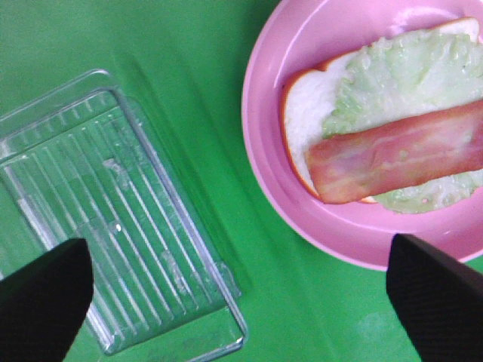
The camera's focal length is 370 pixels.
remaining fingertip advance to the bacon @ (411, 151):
121 mm
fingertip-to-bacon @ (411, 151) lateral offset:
right by 110 mm
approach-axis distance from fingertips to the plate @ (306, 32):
159 mm
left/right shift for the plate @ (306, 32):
right by 46 mm
